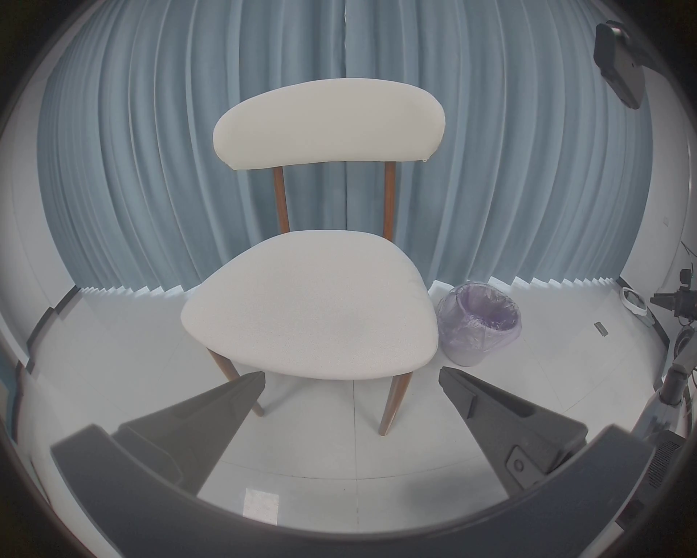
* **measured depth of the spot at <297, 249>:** 388 millimeters
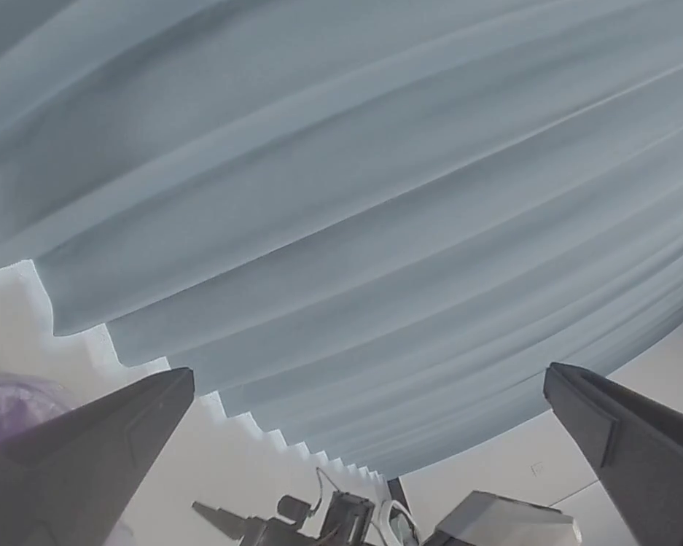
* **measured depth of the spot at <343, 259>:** 683 millimeters
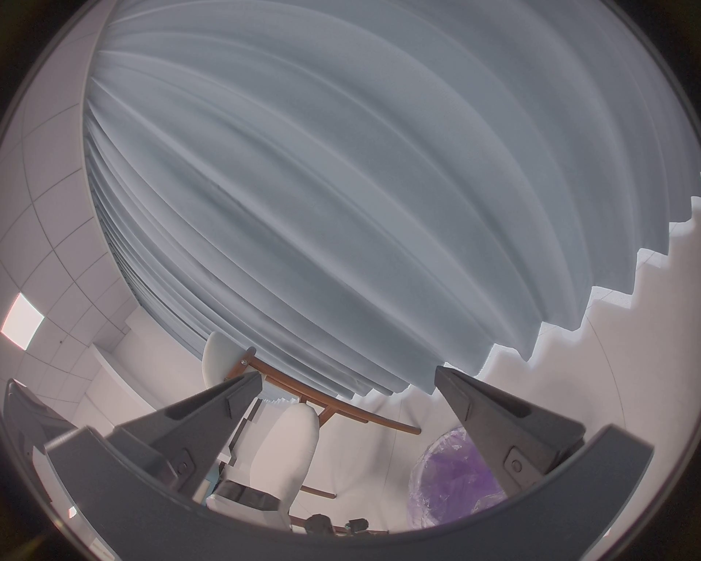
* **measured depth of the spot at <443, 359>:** 678 millimeters
